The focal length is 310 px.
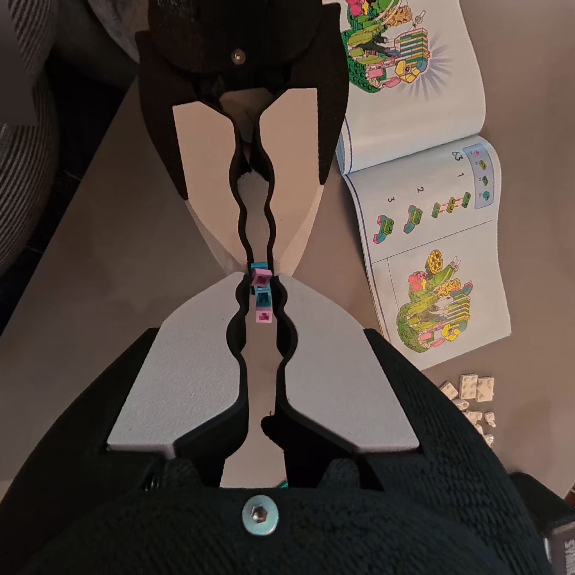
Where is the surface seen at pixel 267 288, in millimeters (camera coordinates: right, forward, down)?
(-11, 152, 1)

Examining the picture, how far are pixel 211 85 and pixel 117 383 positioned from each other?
0.130 m

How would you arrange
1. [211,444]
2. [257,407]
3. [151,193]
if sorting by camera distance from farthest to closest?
[257,407] > [151,193] > [211,444]

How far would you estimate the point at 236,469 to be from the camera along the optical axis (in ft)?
0.924

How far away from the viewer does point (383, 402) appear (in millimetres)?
74

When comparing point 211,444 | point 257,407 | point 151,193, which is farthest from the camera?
point 257,407

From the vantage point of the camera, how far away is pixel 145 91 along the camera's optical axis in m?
0.137

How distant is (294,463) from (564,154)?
372 mm

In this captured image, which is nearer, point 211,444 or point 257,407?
point 211,444

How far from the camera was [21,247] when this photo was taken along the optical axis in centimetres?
24.9

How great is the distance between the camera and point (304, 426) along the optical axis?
6.8 cm

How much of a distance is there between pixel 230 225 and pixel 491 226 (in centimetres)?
25.7

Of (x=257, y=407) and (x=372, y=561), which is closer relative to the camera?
(x=372, y=561)

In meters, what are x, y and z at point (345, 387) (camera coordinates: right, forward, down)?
(0.014, 0.077, 0.025)

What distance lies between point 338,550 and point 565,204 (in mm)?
385

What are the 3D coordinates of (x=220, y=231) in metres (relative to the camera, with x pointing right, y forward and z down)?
(-0.032, 0.146, -0.026)

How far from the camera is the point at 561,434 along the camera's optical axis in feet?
1.173

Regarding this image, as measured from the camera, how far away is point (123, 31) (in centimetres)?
19.5

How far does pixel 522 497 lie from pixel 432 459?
0.372m

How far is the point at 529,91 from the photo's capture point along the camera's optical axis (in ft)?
0.962

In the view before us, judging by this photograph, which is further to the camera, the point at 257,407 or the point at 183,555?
the point at 257,407

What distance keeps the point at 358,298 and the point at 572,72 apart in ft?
0.877

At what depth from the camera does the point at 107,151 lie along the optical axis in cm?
22.4
